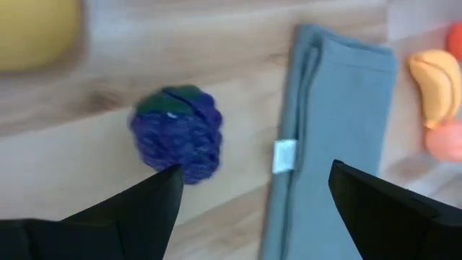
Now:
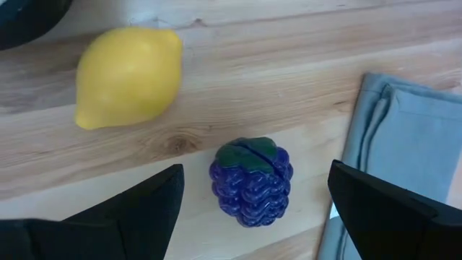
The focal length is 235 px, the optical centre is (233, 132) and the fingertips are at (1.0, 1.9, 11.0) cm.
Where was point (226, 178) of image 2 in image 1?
[145, 126]
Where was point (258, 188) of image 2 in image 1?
[180, 134]
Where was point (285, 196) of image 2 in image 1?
[213, 144]
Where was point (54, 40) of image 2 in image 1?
out of view
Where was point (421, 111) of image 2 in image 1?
[352, 63]
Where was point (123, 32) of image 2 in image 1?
out of view
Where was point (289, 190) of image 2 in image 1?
[219, 139]
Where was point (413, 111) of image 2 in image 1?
[345, 63]
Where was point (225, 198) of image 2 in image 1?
[147, 150]
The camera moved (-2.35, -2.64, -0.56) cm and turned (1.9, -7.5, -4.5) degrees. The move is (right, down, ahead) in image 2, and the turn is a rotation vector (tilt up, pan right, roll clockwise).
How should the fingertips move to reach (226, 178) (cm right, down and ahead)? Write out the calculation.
Same point in image 1: (145, 126)
Lens distortion: small
Corrected for the turn = (145, 126) rotated by (-1.9, 7.5, 4.5) degrees = (179, 128)
Shift in y = 128 - 178 = -50 px
Pixels from centre = 128 - 132 = -4 px
Depth = (focal length × move down - pixels from centre × move ahead) / shift = (235 × (-2.64) - (-4) × (-0.56)) / (-50) = (-620.4 - 2.24) / (-50) = -622.64 / (-50) = 12.5 cm
Right of the camera = (x - centre x) × depth / focal length = (226 - 233) × 12.5 / 235 = -0.4 cm
Down from the camera = (y - centre y) × depth / focal length = (178 - 132) × 12.5 / 235 = 2.4 cm
From the fingertips = (right, down, depth) - fingertips = (-0.4, 2.4, 12.5) - (1.0, 1.9, 11.0) = (-1.4, 0.5, 1.5) cm
If I closed now, would that point be between the fingertips? maybe
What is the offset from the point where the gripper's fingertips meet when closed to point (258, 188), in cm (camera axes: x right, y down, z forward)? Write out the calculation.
Same point in image 1: (180, 134)
Lens distortion: small
Corrected for the turn = (180, 134) rotated by (-1.9, 7.5, 4.5) degrees = (211, 139)
Shift in y = 139 - 188 = -49 px
Pixels from centre = 139 - 132 = 7 px
Depth = (focal length × move down - pixels from centre × move ahead) / shift = (235 × (-2.64) - 7 × (-0.56)) / (-49) = (-620.4 - (-3.92)) / (-49) = -616.48 / (-49) = 12.6 cm
Right of the camera = (x - centre x) × depth / focal length = (258 - 233) × 12.6 / 235 = 1.3 cm
Down from the camera = (y - centre y) × depth / focal length = (188 - 132) × 12.6 / 235 = 3.0 cm
From the fingertips = (right, down, depth) - fingertips = (1.3, 3.0, 12.6) - (1.0, 1.9, 11.0) = (0.3, 1.1, 1.6) cm
If I closed now, would that point be between the fingertips? maybe
